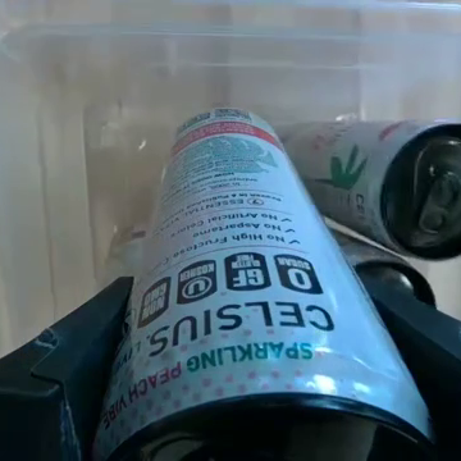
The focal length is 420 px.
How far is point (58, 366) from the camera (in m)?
0.063
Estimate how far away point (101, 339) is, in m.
0.076
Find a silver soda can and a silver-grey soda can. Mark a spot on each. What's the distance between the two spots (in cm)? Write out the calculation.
Silver soda can: pixel (375, 263), depth ≈ 17.1 cm
Silver-grey soda can: pixel (405, 178), depth ≈ 16.4 cm
Offset across the image ≈ 3.5 cm
Depth offset = 17.1 - 16.4 = 0.7 cm
Distance = √(offset across the image² + depth offset²) = √(3.5² + 0.7²) = 3.6 cm
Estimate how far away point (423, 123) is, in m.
0.165
